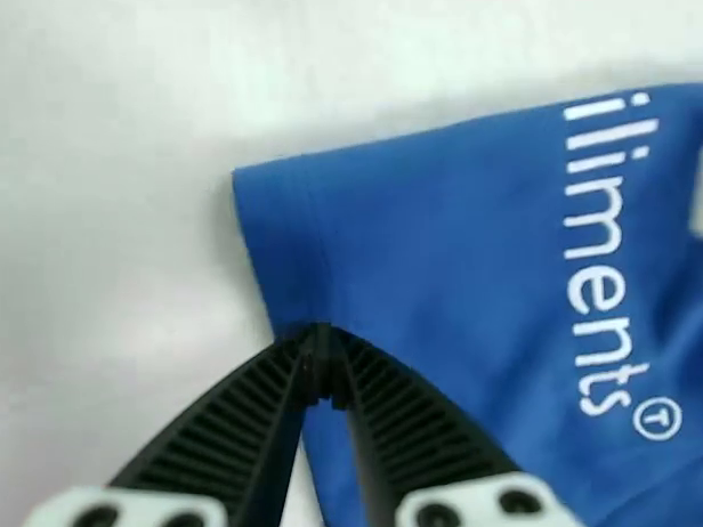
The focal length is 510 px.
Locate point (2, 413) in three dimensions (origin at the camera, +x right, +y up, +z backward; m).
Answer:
(-0.107, -0.046, -0.159)

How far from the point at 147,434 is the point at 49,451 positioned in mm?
33

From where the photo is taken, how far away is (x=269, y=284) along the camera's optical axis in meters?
0.134

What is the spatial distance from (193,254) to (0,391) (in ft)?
0.253

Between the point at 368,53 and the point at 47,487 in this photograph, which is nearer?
the point at 368,53

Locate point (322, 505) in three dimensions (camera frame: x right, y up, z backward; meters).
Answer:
(-0.009, -0.077, -0.164)

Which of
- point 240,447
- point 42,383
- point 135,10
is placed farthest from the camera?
point 42,383

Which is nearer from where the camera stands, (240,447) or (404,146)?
(240,447)

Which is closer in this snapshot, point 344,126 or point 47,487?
point 344,126

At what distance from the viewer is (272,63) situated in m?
0.124

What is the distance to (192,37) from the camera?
0.404ft

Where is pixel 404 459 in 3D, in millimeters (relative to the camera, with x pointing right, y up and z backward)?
(9, -33, -86)

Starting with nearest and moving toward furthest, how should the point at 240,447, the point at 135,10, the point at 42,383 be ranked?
the point at 240,447 → the point at 135,10 → the point at 42,383

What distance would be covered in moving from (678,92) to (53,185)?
0.157 meters

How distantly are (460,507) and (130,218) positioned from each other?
10.8 centimetres

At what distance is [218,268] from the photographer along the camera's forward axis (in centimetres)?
14.1

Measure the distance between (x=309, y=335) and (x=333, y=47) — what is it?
0.069 m

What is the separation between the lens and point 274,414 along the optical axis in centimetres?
9.8

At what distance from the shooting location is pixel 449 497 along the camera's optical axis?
0.075 metres

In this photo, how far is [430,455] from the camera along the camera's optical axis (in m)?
0.087

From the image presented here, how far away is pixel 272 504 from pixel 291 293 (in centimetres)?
5.5

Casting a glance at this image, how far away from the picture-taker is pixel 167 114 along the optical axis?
0.422 ft

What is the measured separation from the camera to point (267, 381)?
0.346 ft
